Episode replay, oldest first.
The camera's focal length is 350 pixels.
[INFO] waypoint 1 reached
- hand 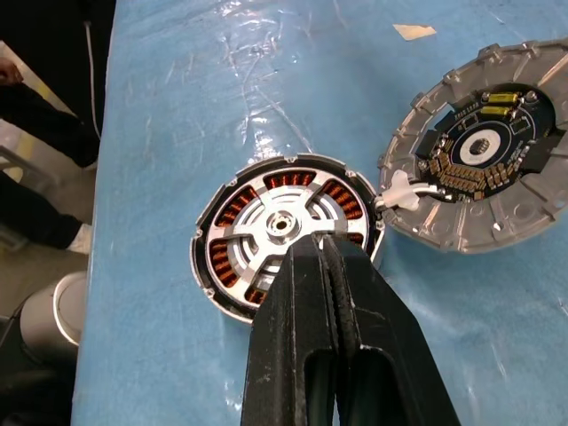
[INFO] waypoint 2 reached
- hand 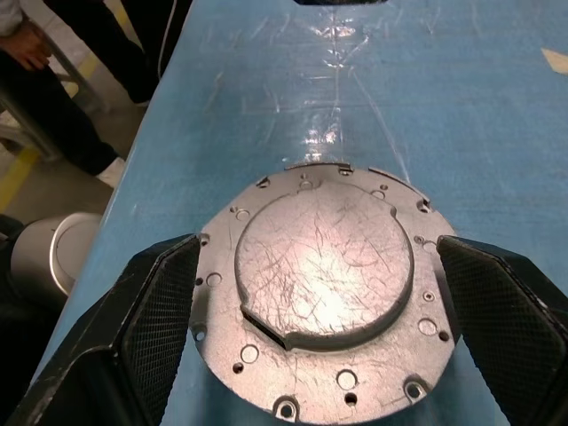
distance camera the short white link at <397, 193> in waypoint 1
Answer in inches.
6.2 in.
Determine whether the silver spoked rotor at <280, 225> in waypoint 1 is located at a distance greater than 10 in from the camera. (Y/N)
N.
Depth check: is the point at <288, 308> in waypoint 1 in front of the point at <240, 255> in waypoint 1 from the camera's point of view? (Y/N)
Y.
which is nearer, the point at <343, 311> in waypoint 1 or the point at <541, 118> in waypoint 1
The point at <343, 311> in waypoint 1.
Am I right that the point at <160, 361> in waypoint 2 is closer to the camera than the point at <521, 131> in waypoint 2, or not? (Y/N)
Y.
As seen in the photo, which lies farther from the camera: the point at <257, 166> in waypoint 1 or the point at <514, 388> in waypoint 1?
The point at <257, 166> in waypoint 1.
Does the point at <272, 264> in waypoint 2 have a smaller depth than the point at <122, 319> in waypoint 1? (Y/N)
Y.
